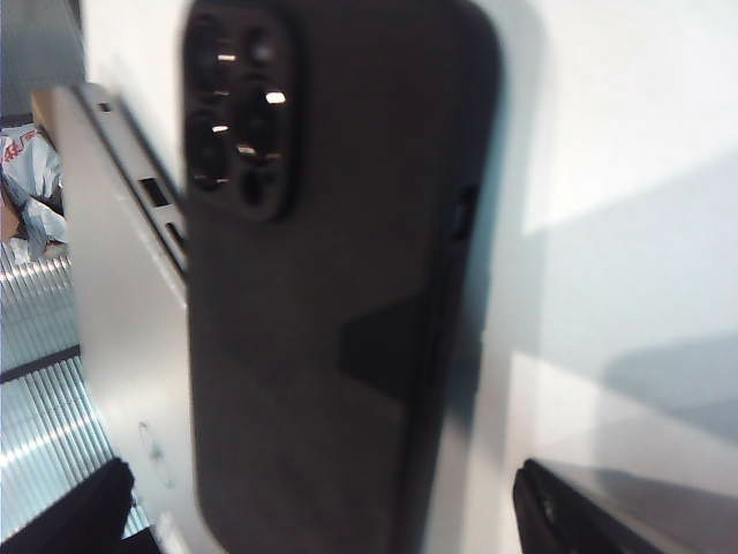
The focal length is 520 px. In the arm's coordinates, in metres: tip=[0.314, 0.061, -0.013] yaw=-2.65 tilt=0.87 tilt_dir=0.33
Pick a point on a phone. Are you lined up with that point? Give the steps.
Phone: pixel (339, 115)
Where the gripper would land if lowered vertically: (392, 441)
Gap right in the image ≈ -0.019 m
Gap up in the image ≈ 0.060 m
Image right, in the arm's axes = (cos(yaw), sin(yaw)) = (cos(-2.65), sin(-2.65)) = (-0.882, -0.472)
Image up, in the arm's axes = (-sin(yaw), cos(yaw)) = (0.472, -0.882)
Move = gap right × image right + gap up × image up = -0.019 × (-0.882, -0.472) + 0.060 × (0.472, -0.882) = (0.045, -0.044) m
Target = tip + move = (0.314, 0.061) + (0.045, -0.044) = (0.359, 0.017) m
Distance to move = √(0.045² + (-0.044)²) = 0.063 m
Lined up (within 0.02 m)? 0.063 ≥ 0.02, so no
